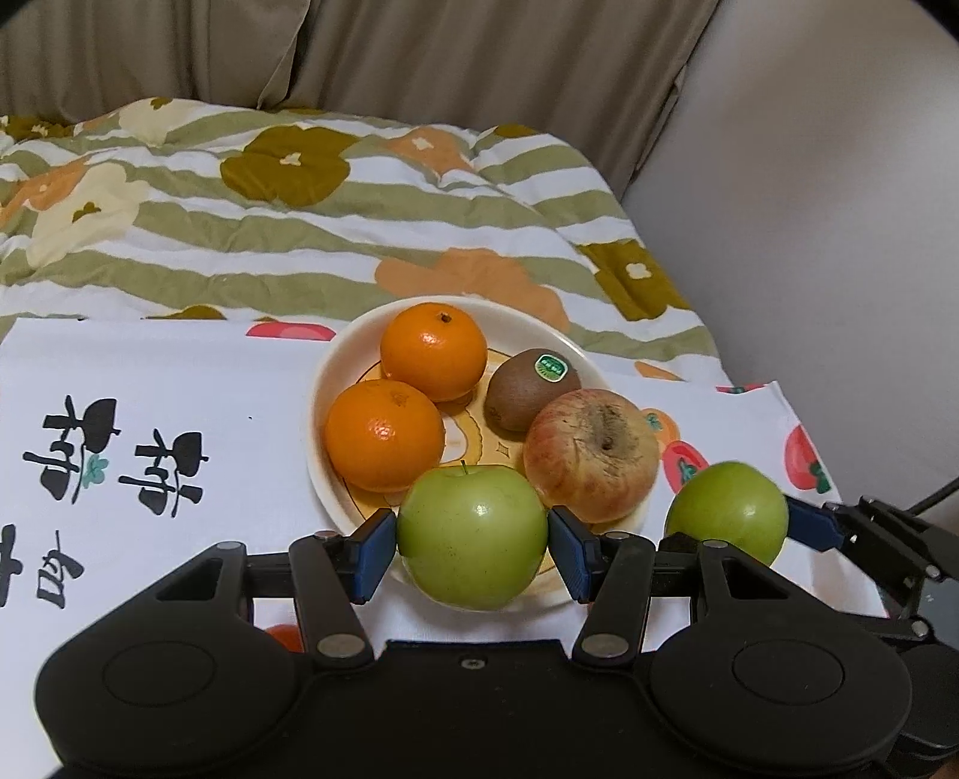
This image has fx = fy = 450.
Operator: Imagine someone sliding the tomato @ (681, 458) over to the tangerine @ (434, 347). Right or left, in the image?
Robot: left
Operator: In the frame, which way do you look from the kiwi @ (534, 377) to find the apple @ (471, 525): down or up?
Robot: down
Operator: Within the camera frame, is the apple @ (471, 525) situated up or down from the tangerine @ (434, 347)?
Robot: down
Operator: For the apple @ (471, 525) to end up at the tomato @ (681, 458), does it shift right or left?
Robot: right
